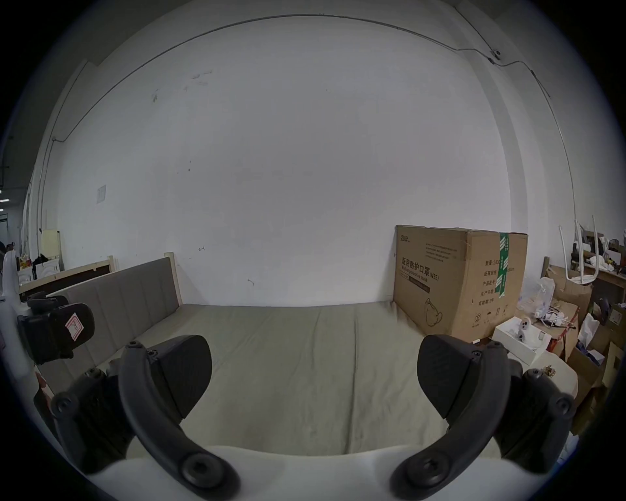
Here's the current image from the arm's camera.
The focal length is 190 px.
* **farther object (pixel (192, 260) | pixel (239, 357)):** pixel (192, 260)
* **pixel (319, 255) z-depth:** 110.1 centimeters
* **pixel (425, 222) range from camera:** 108.3 centimeters
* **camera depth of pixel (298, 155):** 101.1 centimeters
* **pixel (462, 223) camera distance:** 108.6 centimeters
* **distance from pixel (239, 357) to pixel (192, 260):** 78.6 centimeters
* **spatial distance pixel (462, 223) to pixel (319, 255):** 110.4 centimeters
